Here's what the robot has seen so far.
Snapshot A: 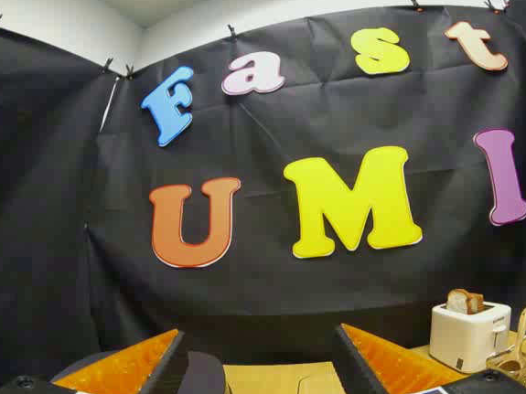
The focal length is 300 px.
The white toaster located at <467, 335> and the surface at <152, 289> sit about 809 millimetres from each other.
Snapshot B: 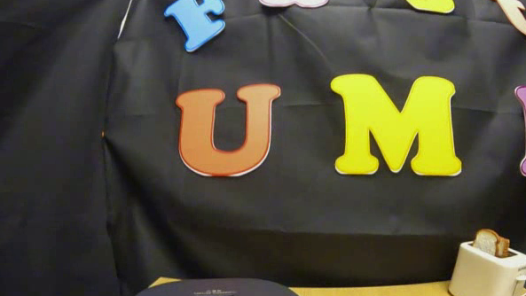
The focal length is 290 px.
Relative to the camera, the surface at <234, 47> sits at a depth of 816 millimetres.
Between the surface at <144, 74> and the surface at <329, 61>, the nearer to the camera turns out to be the surface at <329, 61>.
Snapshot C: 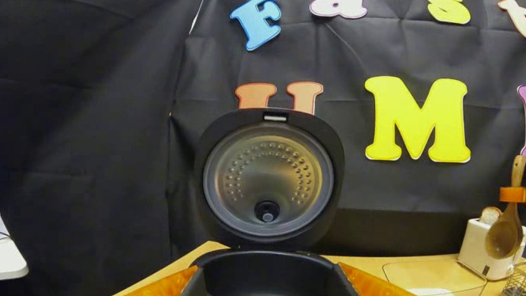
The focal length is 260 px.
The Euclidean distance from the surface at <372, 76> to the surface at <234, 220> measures 626 millimetres.
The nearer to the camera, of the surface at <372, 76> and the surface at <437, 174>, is the surface at <437, 174>.
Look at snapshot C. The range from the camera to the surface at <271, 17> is 893 millimetres.
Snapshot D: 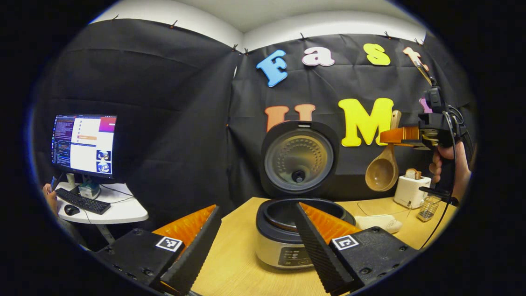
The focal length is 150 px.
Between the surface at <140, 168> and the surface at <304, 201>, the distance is 768 millimetres.
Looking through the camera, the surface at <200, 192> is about 802 millimetres away.
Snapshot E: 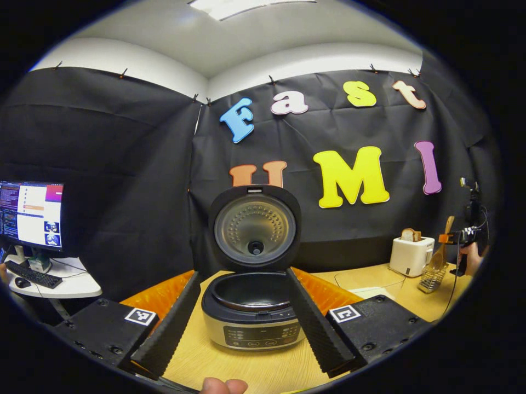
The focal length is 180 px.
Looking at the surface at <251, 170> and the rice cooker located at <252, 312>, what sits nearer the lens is the rice cooker located at <252, 312>.
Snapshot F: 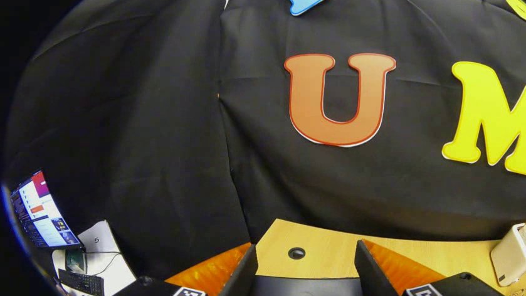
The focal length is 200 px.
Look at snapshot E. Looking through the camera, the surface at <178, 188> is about 903 millimetres away.
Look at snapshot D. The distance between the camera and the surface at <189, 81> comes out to 743 millimetres.
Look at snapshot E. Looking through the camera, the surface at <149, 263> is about 680 millimetres away.
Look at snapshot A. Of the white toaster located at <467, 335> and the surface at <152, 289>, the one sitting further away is the surface at <152, 289>.
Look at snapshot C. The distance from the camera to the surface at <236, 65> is 930 millimetres.
